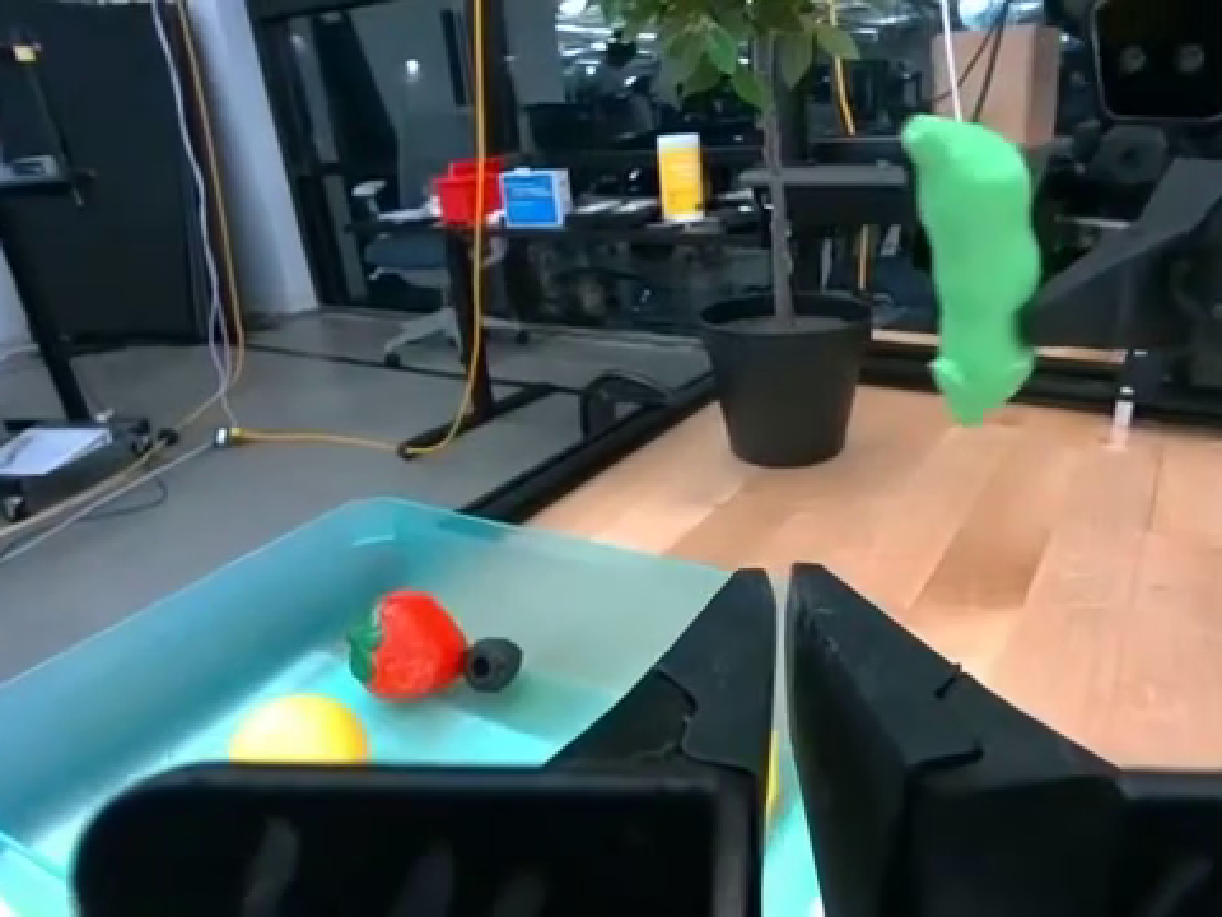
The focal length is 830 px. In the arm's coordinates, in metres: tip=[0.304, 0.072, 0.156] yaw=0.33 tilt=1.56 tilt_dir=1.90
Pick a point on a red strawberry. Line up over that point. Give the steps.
Red strawberry: pixel (408, 645)
Spot straight below the gripper: below the picture
Error right in the picture: about -0.134 m
Error up in the picture: about 0.189 m
Picture right, in the arm's axes = (cos(yaw), sin(yaw)) = (cos(0.33), sin(0.33)) = (0.946, 0.324)
Picture up, in the arm's axes = (-sin(yaw), cos(yaw)) = (-0.324, 0.946)
Move = error right * picture right + error up * picture up = -0.134 * (0.946, 0.324) + 0.189 * (-0.324, 0.946) = (-0.188, 0.135) m
Target = tip + move = (0.304, 0.072) + (-0.188, 0.135) = (0.116, 0.207) m
Length of the move = sqrt((-0.188)^2 + 0.135^2) = 0.231 m
Already lined up (within 0.02 m)? 0.231 >= 0.02, so no
